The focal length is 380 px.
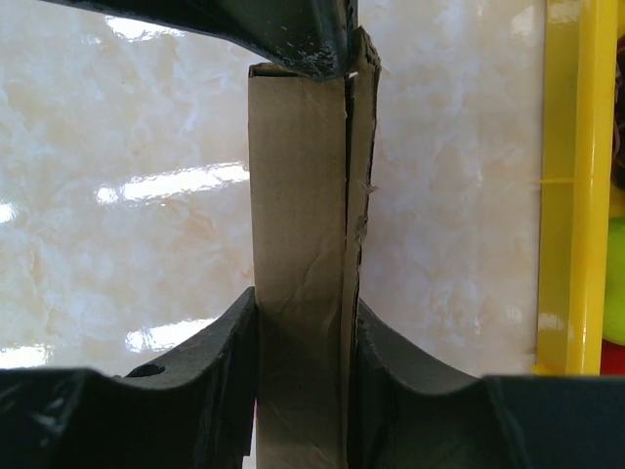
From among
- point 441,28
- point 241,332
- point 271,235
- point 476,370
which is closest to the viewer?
point 241,332

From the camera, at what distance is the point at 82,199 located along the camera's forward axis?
24.7 cm

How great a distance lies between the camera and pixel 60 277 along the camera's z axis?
253 millimetres

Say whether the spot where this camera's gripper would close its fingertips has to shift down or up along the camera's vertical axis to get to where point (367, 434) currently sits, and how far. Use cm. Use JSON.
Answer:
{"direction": "down", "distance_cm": 1.9}

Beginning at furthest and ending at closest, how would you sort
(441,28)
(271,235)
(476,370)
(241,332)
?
(476,370) → (441,28) → (271,235) → (241,332)

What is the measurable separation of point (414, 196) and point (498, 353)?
12.6 centimetres

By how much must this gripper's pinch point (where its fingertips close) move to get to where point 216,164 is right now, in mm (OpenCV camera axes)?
(-58, -67, 97)

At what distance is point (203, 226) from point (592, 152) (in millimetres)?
222

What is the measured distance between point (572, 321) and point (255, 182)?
0.191 metres

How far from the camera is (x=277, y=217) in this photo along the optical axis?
118mm

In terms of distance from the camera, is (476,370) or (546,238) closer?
(546,238)

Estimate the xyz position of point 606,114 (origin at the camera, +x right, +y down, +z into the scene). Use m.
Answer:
(0.144, -0.060, 0.185)

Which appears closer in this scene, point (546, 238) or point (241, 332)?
point (241, 332)

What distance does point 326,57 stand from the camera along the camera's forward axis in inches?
3.38

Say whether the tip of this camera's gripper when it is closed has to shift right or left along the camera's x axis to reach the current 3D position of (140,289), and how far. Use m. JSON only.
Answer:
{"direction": "left", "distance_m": 0.112}

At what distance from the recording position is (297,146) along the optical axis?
4.45 inches

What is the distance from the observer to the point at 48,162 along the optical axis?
0.800ft

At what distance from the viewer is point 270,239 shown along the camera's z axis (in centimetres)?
11.9

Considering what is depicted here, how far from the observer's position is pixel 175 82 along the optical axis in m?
0.239

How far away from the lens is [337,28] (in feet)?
0.259

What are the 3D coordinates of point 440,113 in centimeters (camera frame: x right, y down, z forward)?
(8.3, -8.0, 24.5)

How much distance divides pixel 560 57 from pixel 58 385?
0.907 feet

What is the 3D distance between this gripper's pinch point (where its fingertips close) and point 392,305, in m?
0.128

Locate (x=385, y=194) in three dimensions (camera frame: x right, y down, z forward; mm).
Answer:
(48, -28, 251)

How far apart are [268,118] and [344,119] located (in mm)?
23

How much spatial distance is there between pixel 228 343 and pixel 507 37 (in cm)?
25.8

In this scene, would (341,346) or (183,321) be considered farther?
(183,321)
